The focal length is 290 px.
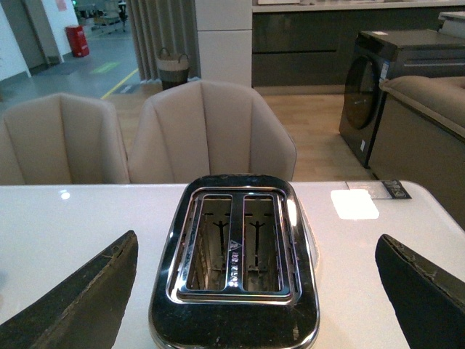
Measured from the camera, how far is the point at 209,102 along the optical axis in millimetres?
884

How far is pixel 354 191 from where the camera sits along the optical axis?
27.23 inches

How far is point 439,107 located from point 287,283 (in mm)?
1455

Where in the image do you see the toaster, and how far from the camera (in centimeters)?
(234,306), 24.1 centimeters

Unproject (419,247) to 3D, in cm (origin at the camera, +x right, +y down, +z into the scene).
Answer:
(35.9, 13.4, 55.1)

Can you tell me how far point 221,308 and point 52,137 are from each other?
0.841 m

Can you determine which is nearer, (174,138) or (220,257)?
(220,257)

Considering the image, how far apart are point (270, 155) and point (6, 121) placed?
2.551 feet

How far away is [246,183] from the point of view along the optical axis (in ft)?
1.261

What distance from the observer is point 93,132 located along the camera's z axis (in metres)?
0.817

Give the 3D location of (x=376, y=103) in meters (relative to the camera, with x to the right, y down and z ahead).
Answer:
(0.950, -0.495, 1.894)

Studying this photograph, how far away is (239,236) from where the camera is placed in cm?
30.9

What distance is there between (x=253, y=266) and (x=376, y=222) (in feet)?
1.052

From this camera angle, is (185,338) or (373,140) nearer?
(185,338)

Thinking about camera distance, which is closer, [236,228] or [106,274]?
[106,274]

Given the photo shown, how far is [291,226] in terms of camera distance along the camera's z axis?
32.4cm

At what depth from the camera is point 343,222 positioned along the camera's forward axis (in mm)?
607

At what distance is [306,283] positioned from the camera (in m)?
0.259
